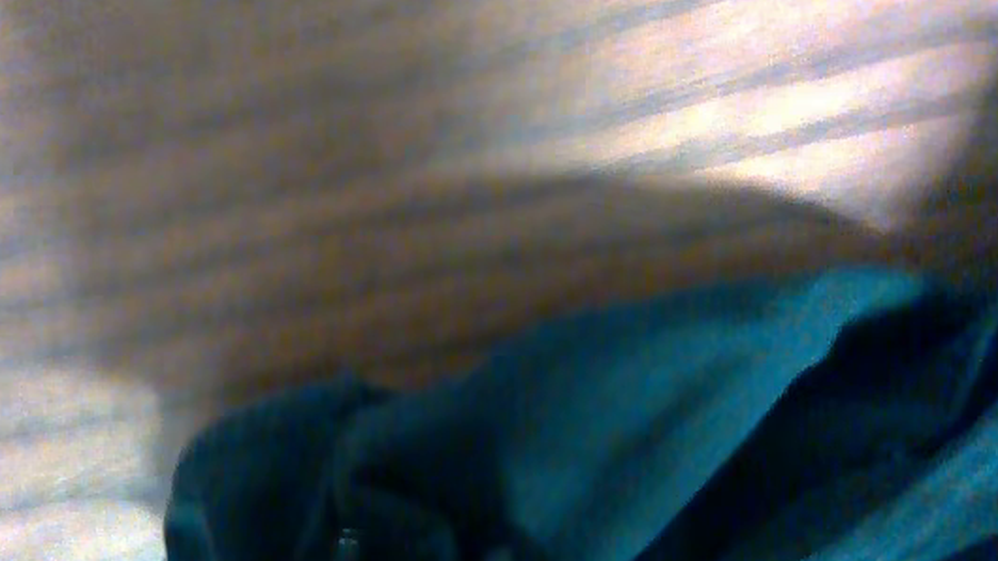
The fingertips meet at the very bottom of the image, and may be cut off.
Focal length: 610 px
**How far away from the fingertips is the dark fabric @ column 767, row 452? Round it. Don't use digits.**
seven centimetres

